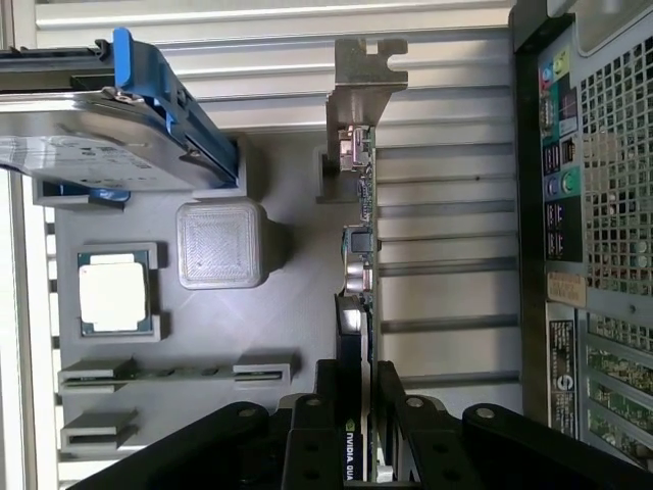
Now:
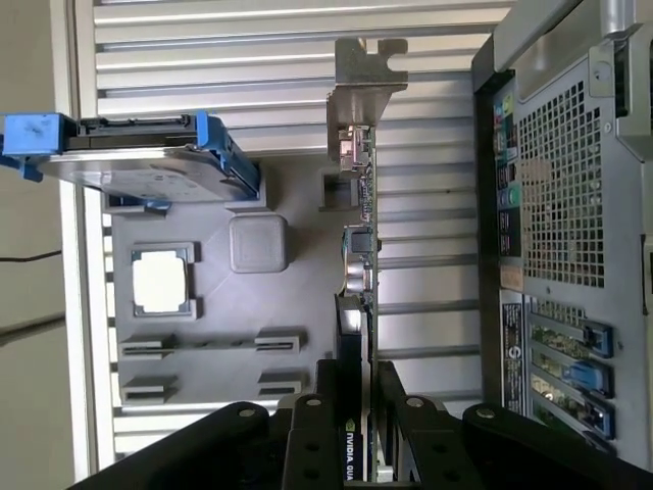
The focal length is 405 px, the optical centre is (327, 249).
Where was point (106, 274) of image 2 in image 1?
[50, 282]
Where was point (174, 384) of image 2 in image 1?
[134, 421]
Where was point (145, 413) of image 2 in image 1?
[97, 458]
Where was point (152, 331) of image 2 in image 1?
[105, 355]
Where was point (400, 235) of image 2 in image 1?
[414, 234]
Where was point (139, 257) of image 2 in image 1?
[87, 261]
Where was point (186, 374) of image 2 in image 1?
[147, 410]
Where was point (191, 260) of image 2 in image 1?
[154, 265]
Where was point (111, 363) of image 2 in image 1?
[56, 394]
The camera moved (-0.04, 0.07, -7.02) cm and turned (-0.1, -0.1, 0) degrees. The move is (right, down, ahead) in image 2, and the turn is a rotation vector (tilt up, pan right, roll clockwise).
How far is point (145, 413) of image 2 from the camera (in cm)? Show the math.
In image 1: (97, 458)
Lens distortion: small
Corrected for the turn = (97, 458) rotated by (0.1, 0.1, 0) degrees = (98, 457)
Disparity in x = 98 − 145 = -47 px
Pixels from centre = 98 − 327 = -229 px
Depth = (focal length × move right − pixels from centre × move ahead) ÷ disparity = (405 × (-0.04) − (-229) × (-7.02)) ÷ (-47) = (-16.2 − 1607.58) ÷ (-47) = -1623.78 ÷ (-47) = 34.5 cm
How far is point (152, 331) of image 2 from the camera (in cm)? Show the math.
In image 1: (105, 355)
Lens distortion: small
Corrected for the turn = (105, 355) rotated by (0.1, 0.1, 0) degrees = (106, 354)
Disparity in x = 106 − 152 = -46 px
Pixels from centre = 106 − 327 = -221 px
Depth = (focal length × move right − pixels from centre × move ahead) ÷ disparity = (405 × (-0.04) − (-221) × (-7.02)) ÷ (-46) = (-16.2 − 1551.42) ÷ (-46) = -1567.62 ÷ (-46) = 34.1 cm
